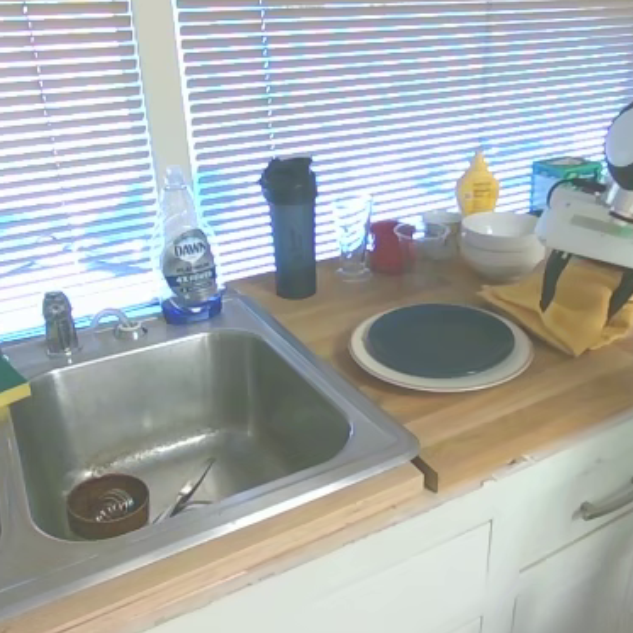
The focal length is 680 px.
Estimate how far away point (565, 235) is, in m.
0.901
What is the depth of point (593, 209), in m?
0.882
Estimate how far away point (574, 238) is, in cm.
90.3
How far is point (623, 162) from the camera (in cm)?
73.0
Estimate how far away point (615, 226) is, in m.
0.894
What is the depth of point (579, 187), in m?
0.883
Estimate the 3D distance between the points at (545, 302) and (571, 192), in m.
0.164
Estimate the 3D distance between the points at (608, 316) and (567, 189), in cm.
20.4
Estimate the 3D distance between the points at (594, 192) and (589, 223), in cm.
4.0
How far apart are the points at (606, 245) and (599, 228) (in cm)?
2.6
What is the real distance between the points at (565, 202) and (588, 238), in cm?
6.1
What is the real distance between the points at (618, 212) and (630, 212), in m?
0.020
